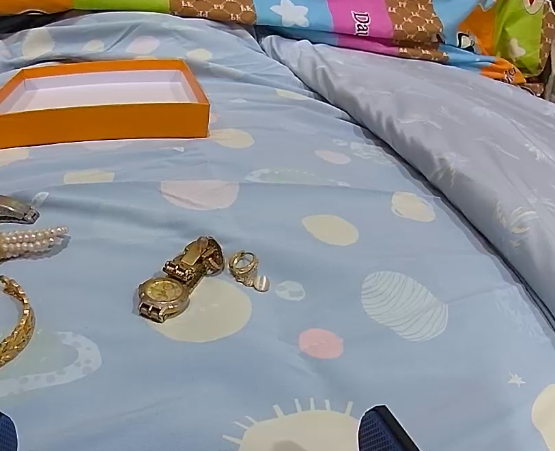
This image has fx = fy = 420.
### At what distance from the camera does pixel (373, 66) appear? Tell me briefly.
Looks like 23.4 inches.

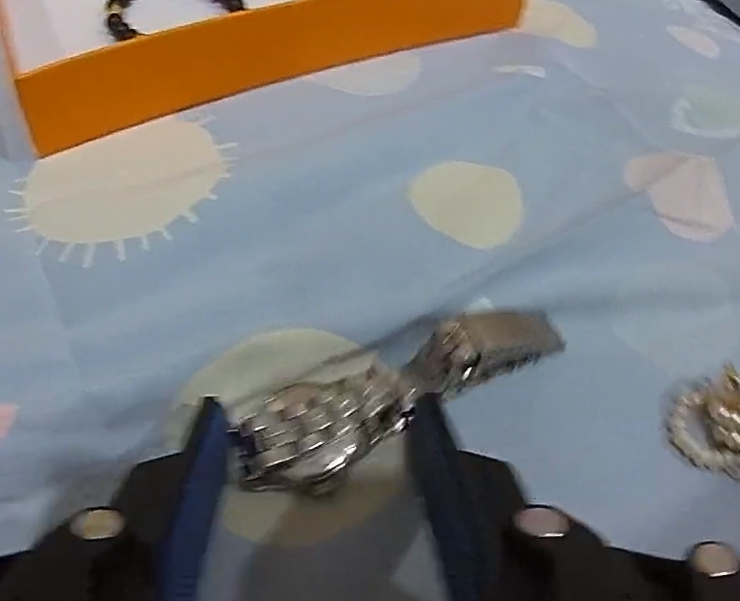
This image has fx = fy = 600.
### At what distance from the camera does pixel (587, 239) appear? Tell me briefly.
Looks like 6.4 inches.

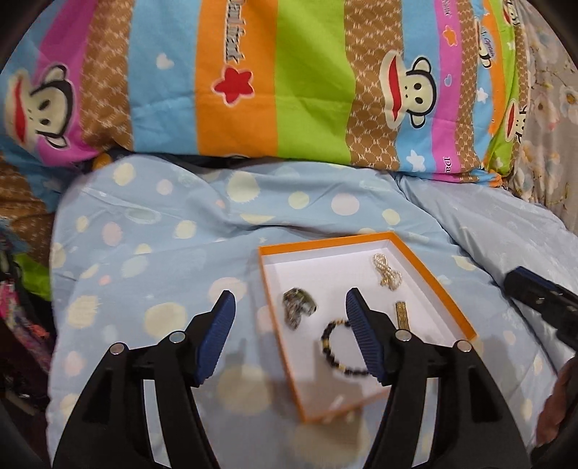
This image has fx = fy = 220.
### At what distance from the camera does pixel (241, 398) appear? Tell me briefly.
Looks like 5.8 inches.

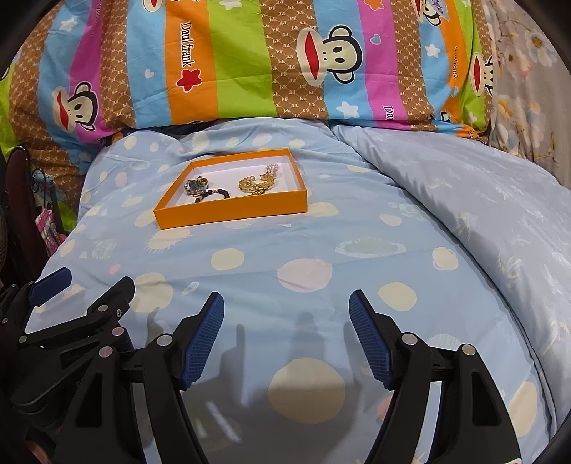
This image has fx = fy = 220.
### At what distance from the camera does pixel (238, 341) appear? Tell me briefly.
Looks like 5.8 inches.

